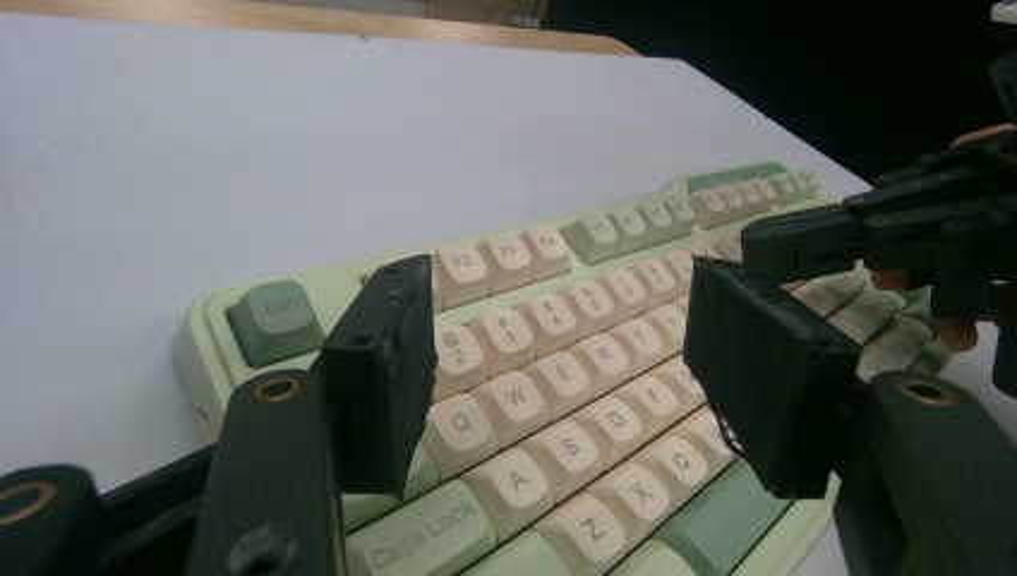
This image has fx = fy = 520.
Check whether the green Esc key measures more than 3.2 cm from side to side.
No.

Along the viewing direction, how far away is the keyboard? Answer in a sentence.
From the viewpoint of this photo, the keyboard is 13.2 cm away.

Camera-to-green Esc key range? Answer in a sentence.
The camera sees the green Esc key at a depth of 12.7 cm.

